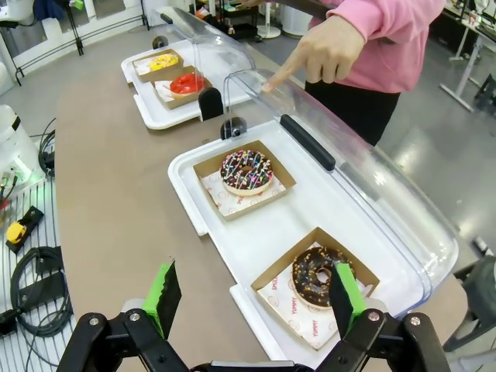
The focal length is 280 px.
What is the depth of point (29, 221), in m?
0.621
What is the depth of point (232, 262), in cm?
42.1
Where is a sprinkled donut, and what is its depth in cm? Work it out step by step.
Location: (246, 173)
Edge pixels: (222, 178), (270, 166)
Size in the image = √((270 - 222)² + (178 - 166)²) = 49 px
Actual size ≈ 8.8 cm
Depth = focal length × actual size / size in the image = 280 × 8.8 / 49 = 50.3 cm
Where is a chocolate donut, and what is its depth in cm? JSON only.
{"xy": [315, 260], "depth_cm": 39.2}
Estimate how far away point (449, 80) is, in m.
2.485
